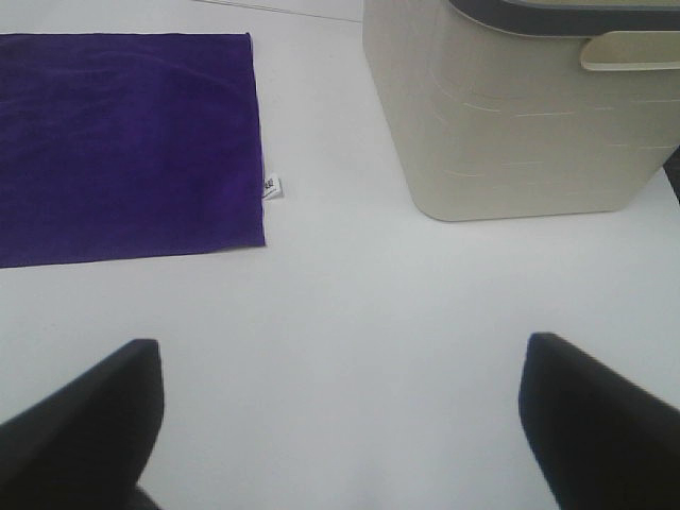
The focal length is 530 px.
how far forward must the claw go to be level with the tag near x=272, y=186
I need it in millimetres.
around 362mm
How far laterally do the gripper fingers have to travel to be aligned with the tag near x=272, y=186, in millimetres?
53mm left
